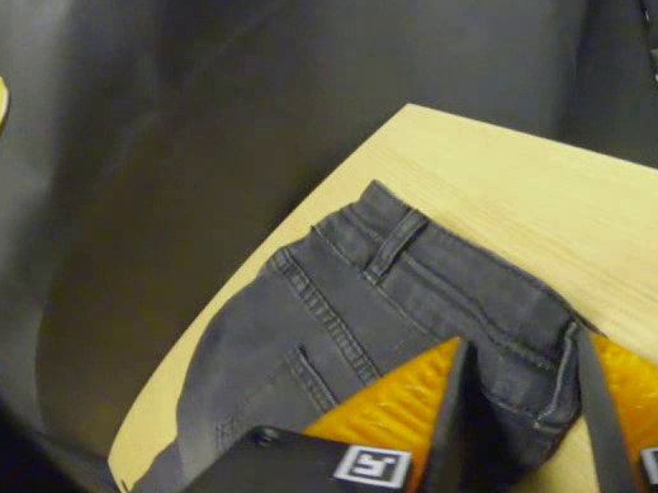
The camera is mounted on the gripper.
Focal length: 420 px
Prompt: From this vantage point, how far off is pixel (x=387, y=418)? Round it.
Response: 10 cm

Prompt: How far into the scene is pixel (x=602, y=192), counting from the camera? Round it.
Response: 16 cm

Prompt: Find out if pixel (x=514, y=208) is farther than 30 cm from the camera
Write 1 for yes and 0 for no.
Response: 0

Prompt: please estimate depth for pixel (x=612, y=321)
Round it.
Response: 12 cm

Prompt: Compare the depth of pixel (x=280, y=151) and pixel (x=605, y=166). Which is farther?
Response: Pixel (x=280, y=151)

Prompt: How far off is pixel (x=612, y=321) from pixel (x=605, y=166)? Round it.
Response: 10 cm

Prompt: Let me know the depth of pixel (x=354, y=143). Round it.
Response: 48 cm

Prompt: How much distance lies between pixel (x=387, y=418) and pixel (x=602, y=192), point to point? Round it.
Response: 15 cm

